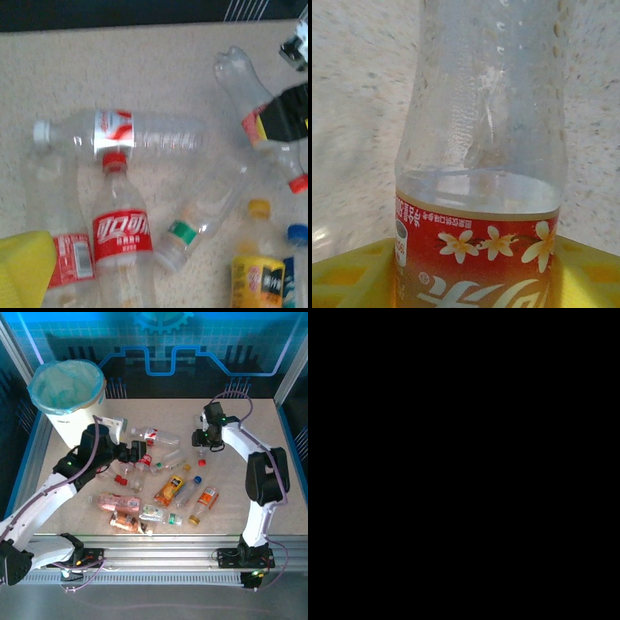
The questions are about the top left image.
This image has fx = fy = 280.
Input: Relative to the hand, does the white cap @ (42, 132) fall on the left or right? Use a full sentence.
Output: To reach the white cap @ (42, 132), the hand has to go left.
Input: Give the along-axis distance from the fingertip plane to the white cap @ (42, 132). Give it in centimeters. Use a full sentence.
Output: The forward distance from the fingertips along the gripper's pointing direction to the white cap @ (42, 132) is 23.9 centimeters.
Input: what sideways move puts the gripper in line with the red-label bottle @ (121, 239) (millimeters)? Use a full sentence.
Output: The lateral move that lines the hand up with the red-label bottle @ (121, 239) is 71 millimeters left.
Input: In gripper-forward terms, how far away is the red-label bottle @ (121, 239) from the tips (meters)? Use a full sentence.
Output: The approach depth from the fingertips to the red-label bottle @ (121, 239) is about 0.142 meters.
